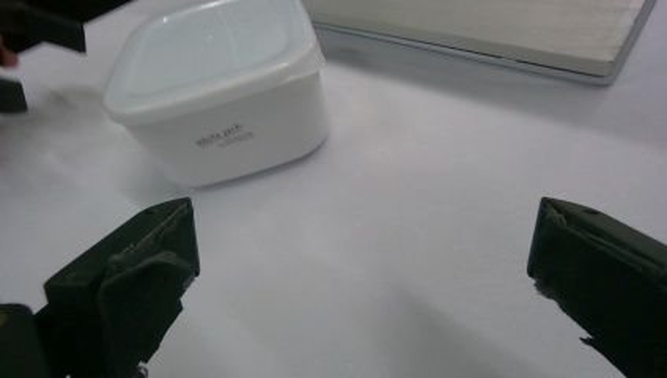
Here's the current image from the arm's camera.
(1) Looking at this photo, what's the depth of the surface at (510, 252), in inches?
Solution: 6.0 inches.
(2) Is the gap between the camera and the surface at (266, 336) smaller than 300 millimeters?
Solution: Yes.
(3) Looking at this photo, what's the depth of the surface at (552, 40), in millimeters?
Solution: 218 millimeters.
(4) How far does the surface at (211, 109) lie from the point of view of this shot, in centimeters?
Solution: 16.6 centimeters.
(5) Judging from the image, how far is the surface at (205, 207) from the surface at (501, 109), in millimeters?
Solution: 187 millimeters.
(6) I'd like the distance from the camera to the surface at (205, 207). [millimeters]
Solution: 197 millimeters.
